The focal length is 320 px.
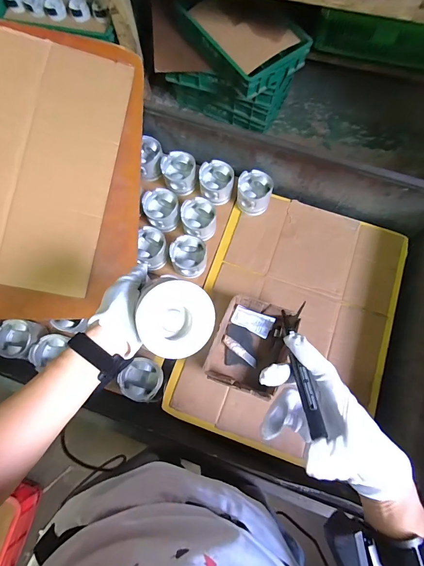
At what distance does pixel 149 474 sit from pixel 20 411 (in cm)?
18.6

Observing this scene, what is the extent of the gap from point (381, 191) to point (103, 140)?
27.12 inches

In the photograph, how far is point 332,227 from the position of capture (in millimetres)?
879

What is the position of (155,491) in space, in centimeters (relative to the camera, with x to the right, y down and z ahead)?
(-6.8, 24.9, 38.1)

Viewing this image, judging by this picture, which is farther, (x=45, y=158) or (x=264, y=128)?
(x=264, y=128)

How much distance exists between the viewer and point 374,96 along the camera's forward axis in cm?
151.9

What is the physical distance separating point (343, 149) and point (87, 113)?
115.7cm

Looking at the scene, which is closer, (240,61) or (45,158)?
(45,158)

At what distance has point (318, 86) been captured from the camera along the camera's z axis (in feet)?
5.14

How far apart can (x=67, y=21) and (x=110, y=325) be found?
1.47 m

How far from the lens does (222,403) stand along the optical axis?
76.0 centimetres

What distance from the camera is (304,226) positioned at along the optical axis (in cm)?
87.8

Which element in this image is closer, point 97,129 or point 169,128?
point 97,129

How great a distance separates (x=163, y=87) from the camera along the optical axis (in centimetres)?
153.9

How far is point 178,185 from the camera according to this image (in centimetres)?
85.2

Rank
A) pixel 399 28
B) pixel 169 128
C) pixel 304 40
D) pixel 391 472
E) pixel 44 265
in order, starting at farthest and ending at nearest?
pixel 399 28
pixel 304 40
pixel 169 128
pixel 44 265
pixel 391 472

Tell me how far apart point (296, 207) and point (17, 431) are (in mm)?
806

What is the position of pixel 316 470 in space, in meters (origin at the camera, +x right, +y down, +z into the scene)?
(0.085, 0.152, 0.260)

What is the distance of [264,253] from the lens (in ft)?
2.85

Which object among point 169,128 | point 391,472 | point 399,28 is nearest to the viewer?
point 391,472

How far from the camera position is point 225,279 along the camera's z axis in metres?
0.85

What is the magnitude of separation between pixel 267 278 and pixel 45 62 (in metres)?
0.73

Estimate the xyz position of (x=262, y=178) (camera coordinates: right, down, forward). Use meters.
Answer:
(0.134, -0.276, 0.846)
